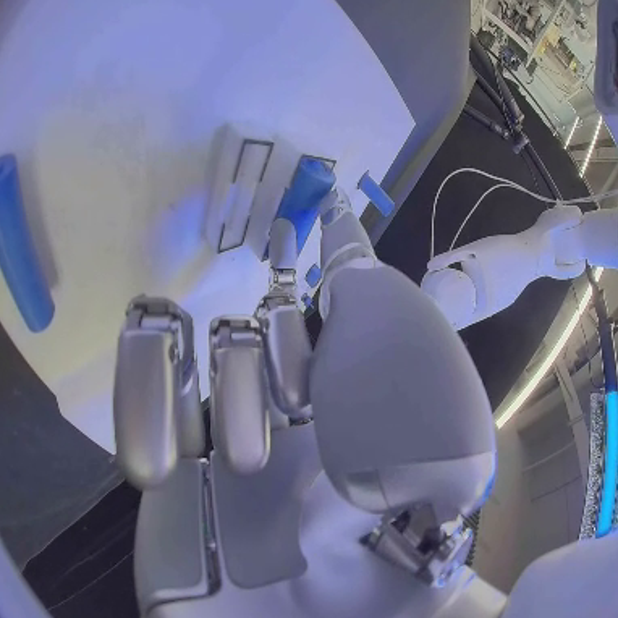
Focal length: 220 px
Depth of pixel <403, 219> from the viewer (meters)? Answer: 0.660 m
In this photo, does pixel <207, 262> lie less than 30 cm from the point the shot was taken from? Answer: Yep
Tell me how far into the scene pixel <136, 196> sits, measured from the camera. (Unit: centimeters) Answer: 7.1 cm
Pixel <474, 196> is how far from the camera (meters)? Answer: 0.523 m
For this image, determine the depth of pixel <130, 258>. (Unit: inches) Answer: 3.4 in
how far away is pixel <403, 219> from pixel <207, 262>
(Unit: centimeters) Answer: 68.2 cm
